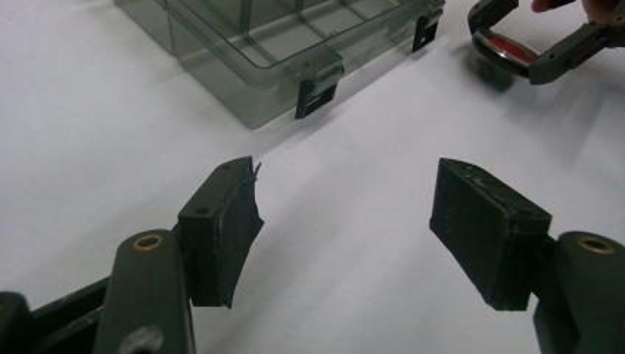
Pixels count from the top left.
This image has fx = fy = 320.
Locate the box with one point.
<251, 44>
